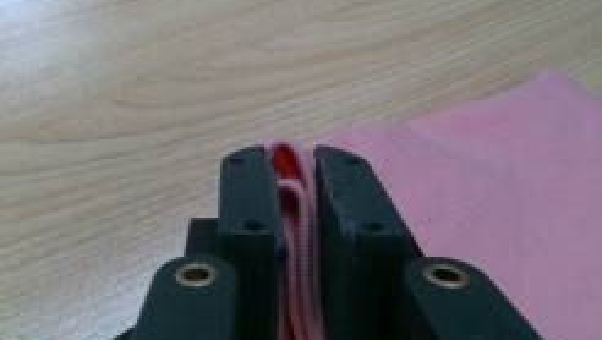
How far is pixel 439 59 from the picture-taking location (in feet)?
0.672

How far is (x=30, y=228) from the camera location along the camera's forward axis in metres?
0.131

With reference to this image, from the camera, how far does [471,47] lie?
0.213 meters

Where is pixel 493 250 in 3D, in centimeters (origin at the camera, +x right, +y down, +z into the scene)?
(4.3, 1.8, 12.7)

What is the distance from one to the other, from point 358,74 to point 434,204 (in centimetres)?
7.1

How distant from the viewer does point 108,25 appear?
179 mm

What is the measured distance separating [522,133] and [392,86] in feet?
0.148

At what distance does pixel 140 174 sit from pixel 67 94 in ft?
0.126

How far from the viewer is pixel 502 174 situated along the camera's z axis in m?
0.148

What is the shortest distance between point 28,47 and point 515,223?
6.07 inches

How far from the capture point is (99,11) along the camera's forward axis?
182 millimetres

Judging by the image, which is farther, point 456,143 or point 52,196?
point 456,143

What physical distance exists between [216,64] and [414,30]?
83mm

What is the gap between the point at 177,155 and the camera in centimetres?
15.4

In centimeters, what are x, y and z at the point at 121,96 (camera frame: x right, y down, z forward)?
(-5.7, -2.3, 16.2)

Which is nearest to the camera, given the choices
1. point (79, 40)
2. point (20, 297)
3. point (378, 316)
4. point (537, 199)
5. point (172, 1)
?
point (378, 316)

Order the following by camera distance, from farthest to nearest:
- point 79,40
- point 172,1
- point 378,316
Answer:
1. point 172,1
2. point 79,40
3. point 378,316

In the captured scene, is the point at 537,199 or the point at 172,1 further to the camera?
the point at 172,1

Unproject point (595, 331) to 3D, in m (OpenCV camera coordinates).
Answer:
(0.057, 0.032, 0.111)

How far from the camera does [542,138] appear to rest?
16.7cm

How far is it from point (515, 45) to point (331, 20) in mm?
75

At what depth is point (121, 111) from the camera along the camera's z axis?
6.25 inches

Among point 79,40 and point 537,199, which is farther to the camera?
point 79,40
